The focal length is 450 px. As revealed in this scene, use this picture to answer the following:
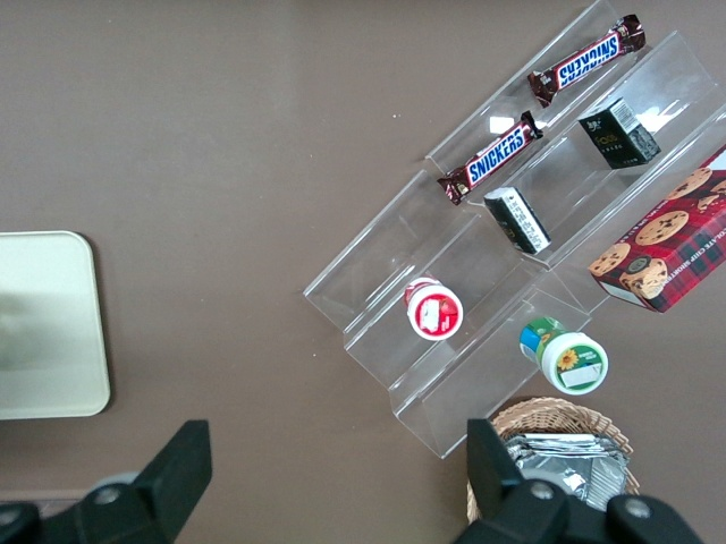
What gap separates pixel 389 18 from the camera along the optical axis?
0.558m

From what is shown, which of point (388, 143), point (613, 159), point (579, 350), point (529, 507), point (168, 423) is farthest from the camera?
point (168, 423)

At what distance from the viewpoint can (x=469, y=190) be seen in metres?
0.508

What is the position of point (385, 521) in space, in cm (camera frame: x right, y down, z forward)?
(2.2, 36.5, 65.1)

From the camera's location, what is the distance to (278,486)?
2.093 feet

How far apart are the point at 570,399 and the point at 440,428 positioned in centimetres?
21.4

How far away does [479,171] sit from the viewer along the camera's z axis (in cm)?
50.0

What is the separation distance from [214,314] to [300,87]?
0.314 meters

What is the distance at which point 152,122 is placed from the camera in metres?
0.567

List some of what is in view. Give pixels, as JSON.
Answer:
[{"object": "tray", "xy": [52, 329]}]

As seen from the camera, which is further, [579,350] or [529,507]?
[579,350]

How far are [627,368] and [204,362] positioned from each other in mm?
580

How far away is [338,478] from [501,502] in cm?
59.3

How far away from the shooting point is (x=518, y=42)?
0.566m

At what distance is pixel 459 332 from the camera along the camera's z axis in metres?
0.566

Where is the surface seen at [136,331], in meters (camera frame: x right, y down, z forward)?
(-0.311, 0.084, 0.603)

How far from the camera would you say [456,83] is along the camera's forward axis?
570 mm

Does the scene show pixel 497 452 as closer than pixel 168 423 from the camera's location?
Yes
